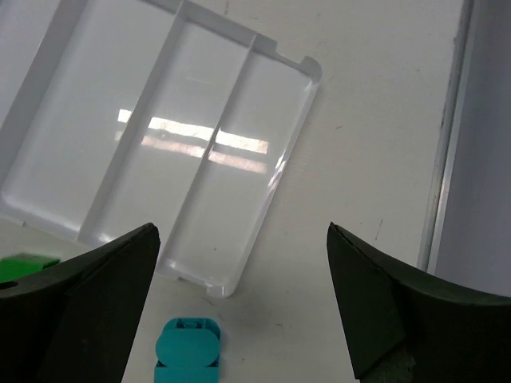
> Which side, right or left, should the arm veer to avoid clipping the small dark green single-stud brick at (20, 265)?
right
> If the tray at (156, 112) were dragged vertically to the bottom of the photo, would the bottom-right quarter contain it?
no
